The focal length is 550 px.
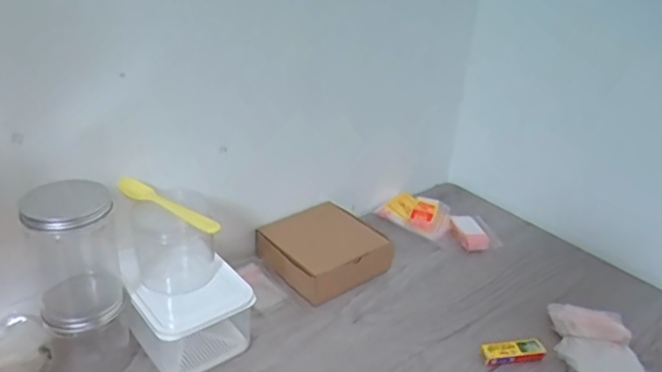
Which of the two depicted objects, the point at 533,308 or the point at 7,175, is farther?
the point at 533,308

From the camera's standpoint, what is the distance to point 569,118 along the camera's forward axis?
0.687 metres

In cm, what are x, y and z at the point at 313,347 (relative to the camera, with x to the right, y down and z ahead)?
(-2.4, 21.6, 73.7)

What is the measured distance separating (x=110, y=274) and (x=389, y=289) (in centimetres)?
41.5

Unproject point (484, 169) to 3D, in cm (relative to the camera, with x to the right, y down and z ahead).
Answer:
(30.0, -3.2, 107.6)

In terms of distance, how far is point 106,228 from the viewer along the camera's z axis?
1.981 ft

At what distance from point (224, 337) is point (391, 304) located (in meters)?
0.256

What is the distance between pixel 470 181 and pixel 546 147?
13.61 inches

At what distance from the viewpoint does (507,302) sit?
2.716 feet

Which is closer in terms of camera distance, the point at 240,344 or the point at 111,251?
the point at 111,251

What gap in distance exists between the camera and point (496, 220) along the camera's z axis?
1.147 meters

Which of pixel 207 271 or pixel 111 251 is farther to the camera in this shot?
pixel 207 271

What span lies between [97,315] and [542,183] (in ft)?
2.237

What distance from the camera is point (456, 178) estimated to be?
118.3cm

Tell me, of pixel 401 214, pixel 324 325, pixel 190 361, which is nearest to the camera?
pixel 190 361

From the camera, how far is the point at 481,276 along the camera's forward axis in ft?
2.917

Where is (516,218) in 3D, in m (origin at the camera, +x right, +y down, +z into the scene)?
(0.370, 0.065, 1.098)

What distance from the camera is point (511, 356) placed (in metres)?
0.734

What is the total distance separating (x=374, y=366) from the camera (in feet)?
2.353

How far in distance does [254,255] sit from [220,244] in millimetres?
74

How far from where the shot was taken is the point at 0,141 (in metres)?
0.590

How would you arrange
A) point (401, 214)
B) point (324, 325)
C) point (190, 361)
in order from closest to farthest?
point (190, 361)
point (324, 325)
point (401, 214)

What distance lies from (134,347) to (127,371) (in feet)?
0.109
